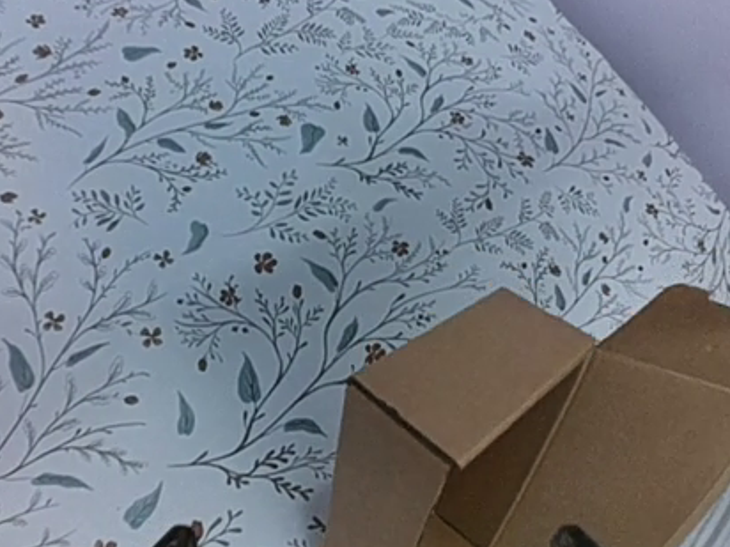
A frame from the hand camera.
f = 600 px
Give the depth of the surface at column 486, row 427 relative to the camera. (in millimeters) 194 millimetres.
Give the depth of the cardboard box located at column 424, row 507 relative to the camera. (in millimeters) 203 millimetres.
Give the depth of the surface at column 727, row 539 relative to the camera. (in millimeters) 432 millimetres.
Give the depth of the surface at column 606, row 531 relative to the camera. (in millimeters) 264 millimetres.
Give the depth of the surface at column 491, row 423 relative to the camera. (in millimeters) 196 millimetres.
